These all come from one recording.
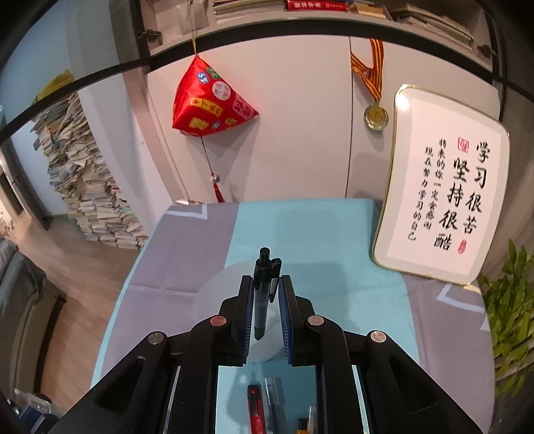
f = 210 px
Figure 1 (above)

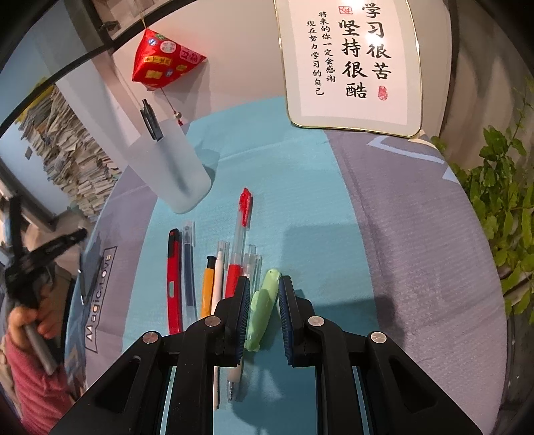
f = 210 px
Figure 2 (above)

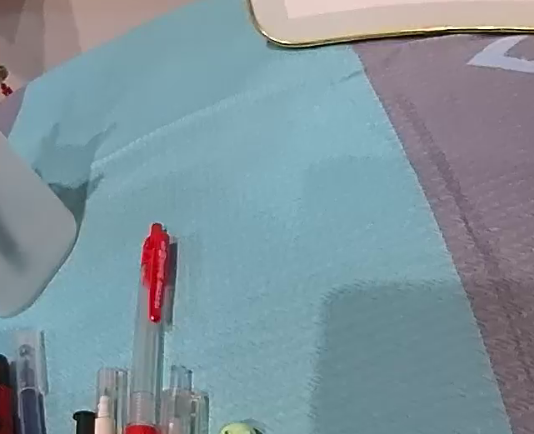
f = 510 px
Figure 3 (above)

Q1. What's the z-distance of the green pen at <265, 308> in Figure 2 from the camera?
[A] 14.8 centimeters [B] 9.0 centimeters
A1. A

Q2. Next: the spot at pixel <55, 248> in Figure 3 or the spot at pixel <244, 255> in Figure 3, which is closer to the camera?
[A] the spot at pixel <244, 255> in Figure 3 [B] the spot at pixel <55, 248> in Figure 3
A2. A

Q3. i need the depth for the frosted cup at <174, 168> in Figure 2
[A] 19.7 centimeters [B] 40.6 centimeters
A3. A

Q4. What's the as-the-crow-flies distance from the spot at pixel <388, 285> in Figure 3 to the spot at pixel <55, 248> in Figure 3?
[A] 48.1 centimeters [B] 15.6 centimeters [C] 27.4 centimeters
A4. B

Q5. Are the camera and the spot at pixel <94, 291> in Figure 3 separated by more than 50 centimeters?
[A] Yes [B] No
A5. B

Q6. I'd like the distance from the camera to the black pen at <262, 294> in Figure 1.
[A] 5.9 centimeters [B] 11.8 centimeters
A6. B

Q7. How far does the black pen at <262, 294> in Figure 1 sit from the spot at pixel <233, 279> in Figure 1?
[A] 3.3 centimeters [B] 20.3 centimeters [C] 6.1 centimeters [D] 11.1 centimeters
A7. C

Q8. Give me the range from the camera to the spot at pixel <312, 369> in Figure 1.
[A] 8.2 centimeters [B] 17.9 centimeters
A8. B

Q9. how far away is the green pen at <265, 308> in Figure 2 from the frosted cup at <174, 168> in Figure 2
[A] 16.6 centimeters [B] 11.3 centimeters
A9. A

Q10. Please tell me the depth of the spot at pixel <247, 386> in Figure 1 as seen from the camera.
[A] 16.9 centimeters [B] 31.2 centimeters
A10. A

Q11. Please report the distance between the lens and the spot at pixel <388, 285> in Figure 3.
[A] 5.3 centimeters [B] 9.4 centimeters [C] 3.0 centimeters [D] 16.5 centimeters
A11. D

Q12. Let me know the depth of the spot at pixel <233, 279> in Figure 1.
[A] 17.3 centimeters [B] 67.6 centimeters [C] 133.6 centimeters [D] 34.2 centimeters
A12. A

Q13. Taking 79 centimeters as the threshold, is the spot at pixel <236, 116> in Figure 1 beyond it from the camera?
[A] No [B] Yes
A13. A

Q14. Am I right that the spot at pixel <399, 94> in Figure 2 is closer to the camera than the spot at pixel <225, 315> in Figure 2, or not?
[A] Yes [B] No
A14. B

